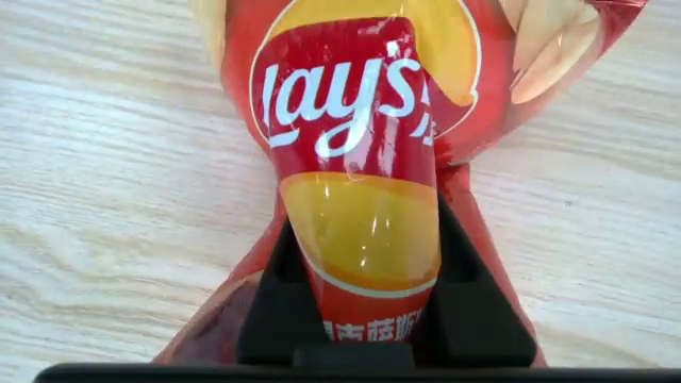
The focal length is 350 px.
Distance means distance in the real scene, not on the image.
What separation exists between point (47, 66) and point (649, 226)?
0.30 metres

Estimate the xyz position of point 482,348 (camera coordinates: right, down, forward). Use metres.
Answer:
(0.026, 0.028, 0.062)

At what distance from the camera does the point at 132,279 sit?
160 mm

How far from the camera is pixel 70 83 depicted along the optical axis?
0.17 meters

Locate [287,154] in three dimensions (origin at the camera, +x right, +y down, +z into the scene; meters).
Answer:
(-0.010, -0.007, 0.067)

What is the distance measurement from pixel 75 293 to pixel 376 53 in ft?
0.57

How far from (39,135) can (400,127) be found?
0.18 metres

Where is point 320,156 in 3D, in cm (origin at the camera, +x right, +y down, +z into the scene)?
(-0.3, -0.6, 6.4)

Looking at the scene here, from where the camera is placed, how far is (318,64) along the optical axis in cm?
6.4

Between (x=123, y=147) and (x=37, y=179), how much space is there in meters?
0.04

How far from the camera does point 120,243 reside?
161mm

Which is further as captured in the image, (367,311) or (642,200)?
(642,200)

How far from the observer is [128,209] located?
0.531 ft

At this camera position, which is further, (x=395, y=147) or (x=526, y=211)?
(x=526, y=211)

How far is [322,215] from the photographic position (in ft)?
0.21

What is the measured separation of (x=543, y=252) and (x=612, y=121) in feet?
0.24

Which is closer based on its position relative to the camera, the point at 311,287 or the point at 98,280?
the point at 311,287

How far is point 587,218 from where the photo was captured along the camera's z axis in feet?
0.55

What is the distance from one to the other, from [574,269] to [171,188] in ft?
0.64

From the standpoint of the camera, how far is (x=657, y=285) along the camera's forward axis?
0.17 metres

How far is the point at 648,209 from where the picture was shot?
0.17 metres
